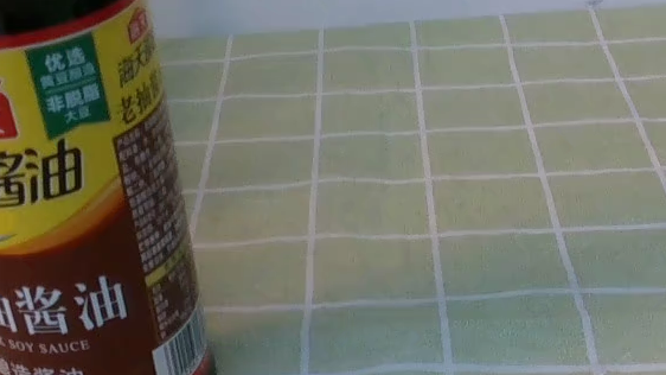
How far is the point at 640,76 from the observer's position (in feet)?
1.715

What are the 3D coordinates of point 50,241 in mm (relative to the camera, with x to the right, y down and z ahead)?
(-65, 12, 247)

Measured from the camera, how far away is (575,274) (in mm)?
395

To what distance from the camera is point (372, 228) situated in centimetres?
42.4

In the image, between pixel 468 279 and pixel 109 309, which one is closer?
pixel 109 309

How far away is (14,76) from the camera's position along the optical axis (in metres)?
0.221

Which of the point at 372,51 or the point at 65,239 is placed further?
the point at 372,51

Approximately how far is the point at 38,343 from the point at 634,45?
0.382m

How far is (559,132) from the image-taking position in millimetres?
483

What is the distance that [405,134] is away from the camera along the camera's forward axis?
0.487 m

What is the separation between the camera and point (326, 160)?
47.0 centimetres

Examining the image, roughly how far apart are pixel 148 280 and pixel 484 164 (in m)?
0.225

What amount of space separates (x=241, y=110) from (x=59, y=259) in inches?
10.58

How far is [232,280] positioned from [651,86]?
23.8cm

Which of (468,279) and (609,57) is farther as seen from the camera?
(609,57)

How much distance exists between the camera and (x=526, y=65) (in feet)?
1.764

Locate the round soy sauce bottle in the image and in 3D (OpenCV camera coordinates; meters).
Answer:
(42,171), at (-0.064, -0.003, 0.236)

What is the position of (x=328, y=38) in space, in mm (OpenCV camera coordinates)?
(-2, -80, 576)
